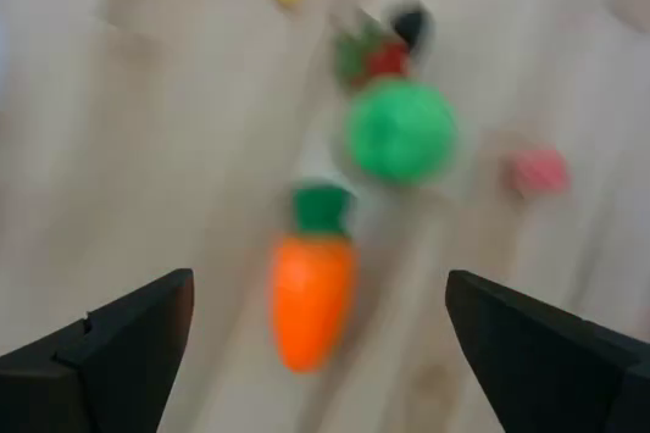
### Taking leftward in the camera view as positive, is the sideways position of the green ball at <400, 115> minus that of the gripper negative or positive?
negative

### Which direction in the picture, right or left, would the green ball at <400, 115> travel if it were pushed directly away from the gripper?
right

